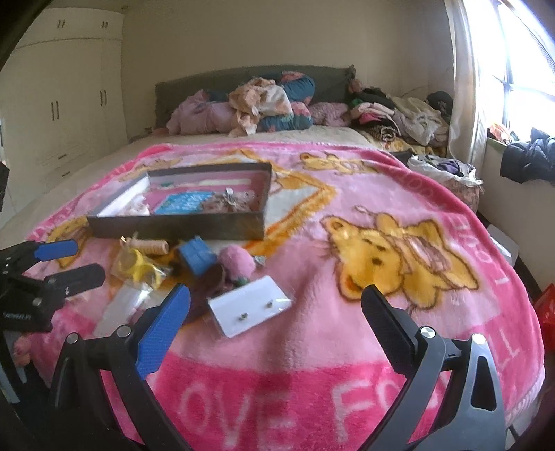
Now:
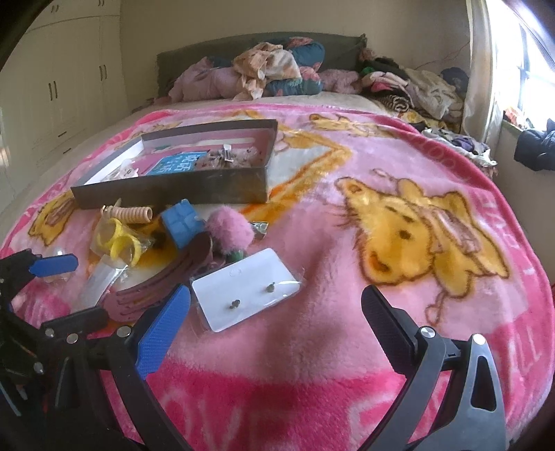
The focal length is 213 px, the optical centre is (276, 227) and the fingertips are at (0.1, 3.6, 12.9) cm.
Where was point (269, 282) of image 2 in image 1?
[268, 300]
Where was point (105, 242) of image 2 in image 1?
[127, 269]
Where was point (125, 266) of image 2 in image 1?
[150, 290]
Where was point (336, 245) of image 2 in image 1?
[319, 272]
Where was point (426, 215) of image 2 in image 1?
[398, 244]
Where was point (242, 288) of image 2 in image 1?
[248, 304]
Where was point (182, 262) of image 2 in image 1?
[199, 287]
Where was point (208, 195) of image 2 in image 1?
[216, 233]
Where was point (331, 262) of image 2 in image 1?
[314, 285]
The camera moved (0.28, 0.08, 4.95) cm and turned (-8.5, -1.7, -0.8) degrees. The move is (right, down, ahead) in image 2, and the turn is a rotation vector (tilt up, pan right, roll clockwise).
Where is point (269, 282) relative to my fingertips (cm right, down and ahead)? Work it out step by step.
Match in image 1: (268, 300)
Lens distortion: too large to triangulate
Estimated depth ≈ 13.2 cm
Right of the camera = (x − centre x) × depth / focal length = (269 − 276) × 13.2 / 213 = -0.4 cm
Down from the camera = (y − centre y) × depth / focal length = (282 − 227) × 13.2 / 213 = 3.4 cm
From the fingertips = (right, down, depth) − fingertips = (-0.4, 3.4, 13.2) − (0.1, 3.6, 12.9) = (-0.5, -0.2, 0.3) cm
If I closed now, would that point be between the fingertips? yes
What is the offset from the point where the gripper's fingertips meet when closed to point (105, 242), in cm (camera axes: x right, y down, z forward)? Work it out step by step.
Match in image 1: (127, 269)
Lens distortion: too large to triangulate
Estimated depth ≈ 16.2 cm
Right of the camera ≈ -17.1 cm
Down from the camera ≈ 1.5 cm
From the fingertips = (right, down, depth) − fingertips = (-17.1, 1.5, 16.2) − (0.1, 3.6, 12.9) = (-17.2, -2.1, 3.3) cm
If I closed now, would that point be between the fingertips? no
